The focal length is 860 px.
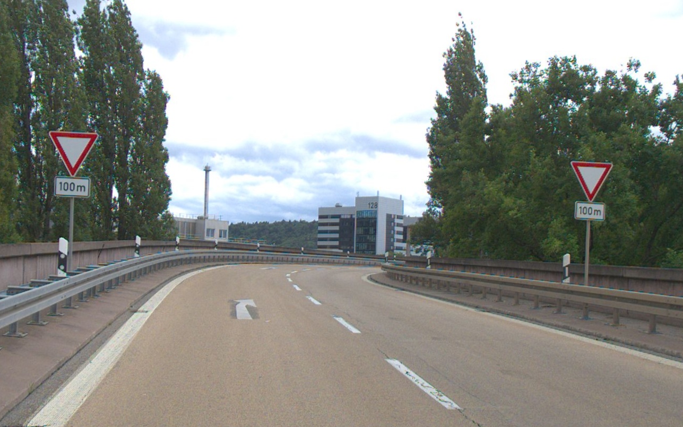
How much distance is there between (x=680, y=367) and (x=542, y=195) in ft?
55.7

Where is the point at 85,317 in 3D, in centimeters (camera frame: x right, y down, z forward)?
(-408, 159, 1348)

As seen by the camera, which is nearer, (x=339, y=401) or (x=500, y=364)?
(x=339, y=401)

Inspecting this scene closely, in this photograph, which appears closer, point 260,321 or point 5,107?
point 260,321

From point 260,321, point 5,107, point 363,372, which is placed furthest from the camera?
point 5,107

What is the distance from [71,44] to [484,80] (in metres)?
26.2

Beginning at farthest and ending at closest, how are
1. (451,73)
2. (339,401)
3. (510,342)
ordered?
(451,73), (510,342), (339,401)

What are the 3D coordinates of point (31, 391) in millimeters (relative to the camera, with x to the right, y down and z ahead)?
(-2838, 1551, 7710)

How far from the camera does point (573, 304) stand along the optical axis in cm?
2020

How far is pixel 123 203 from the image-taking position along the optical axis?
195 ft

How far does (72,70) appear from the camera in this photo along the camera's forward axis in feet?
166

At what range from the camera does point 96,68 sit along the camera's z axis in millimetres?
57842

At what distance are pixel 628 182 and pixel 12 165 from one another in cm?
3151

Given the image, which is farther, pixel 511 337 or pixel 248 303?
pixel 248 303

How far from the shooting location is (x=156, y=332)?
12579 millimetres

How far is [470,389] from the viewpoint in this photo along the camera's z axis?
8686 mm

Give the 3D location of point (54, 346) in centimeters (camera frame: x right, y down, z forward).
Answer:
(-348, 154, 1024)

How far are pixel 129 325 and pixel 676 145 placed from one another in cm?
2000

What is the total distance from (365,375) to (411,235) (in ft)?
153

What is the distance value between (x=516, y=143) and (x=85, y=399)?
24.2 meters

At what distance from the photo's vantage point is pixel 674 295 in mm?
13125

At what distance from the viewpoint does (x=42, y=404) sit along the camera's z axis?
7369mm

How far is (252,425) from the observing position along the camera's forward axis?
6861 millimetres
